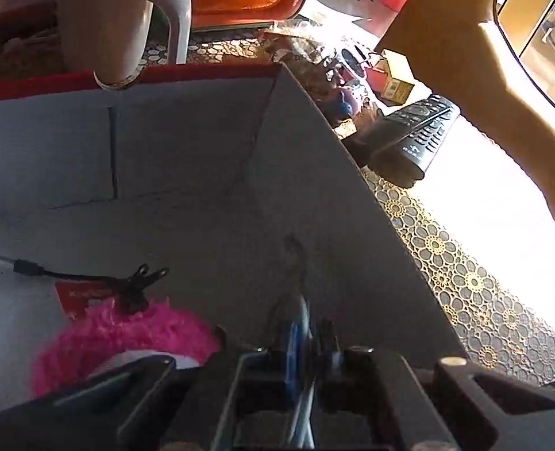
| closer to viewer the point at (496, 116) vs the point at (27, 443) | point at (27, 443) |
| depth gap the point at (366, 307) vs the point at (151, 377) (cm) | 11.5 |
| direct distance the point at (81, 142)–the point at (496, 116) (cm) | 76.3 |
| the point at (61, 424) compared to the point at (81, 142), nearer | point at (61, 424) |
